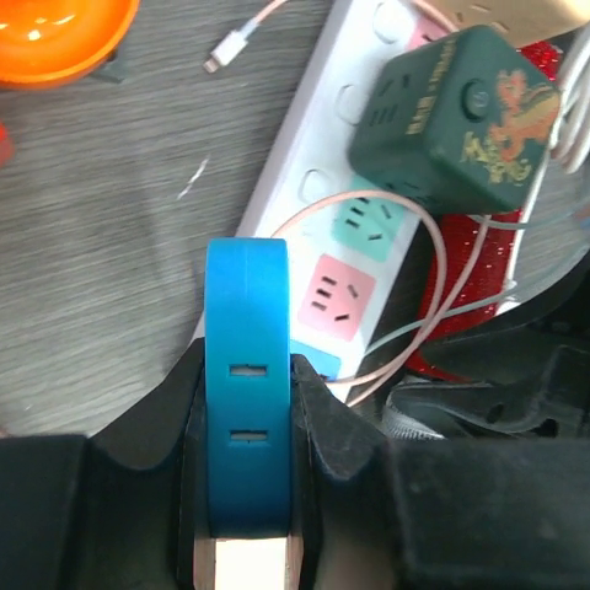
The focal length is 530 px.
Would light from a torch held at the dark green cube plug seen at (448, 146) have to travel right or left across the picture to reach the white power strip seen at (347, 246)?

Left

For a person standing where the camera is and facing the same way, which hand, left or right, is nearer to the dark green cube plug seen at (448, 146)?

Right

